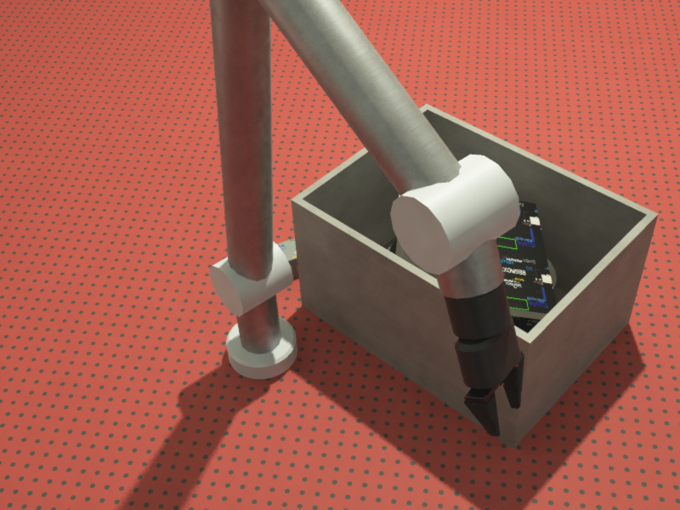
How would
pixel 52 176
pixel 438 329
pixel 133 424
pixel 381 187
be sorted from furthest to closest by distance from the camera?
pixel 52 176
pixel 381 187
pixel 133 424
pixel 438 329

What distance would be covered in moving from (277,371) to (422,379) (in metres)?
0.209

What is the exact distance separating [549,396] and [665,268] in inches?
14.27

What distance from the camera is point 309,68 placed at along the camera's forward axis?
82.6cm

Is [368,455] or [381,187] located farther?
[381,187]

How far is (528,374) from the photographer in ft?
3.710

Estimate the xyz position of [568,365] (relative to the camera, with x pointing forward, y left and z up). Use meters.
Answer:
(1.247, -0.311, -0.151)

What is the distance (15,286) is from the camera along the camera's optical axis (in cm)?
149.3

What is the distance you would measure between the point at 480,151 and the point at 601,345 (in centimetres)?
33.8

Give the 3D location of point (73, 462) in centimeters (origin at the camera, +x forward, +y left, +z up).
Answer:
(124.6, 36.2, -28.3)

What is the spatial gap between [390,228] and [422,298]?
33.8 centimetres

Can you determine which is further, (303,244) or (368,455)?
(303,244)

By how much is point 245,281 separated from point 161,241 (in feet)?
1.291

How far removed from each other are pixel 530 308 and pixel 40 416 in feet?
2.310

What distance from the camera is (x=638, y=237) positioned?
121.4cm

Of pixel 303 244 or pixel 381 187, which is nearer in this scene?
pixel 303 244

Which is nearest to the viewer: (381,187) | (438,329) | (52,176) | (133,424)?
(438,329)

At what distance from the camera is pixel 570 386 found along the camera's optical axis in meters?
1.305

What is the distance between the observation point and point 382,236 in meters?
1.503

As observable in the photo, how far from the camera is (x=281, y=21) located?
0.819 metres

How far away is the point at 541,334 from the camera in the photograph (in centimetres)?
109.8

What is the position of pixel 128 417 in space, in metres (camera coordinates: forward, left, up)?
(1.296, 0.299, -0.230)

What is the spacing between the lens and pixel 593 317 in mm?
1230
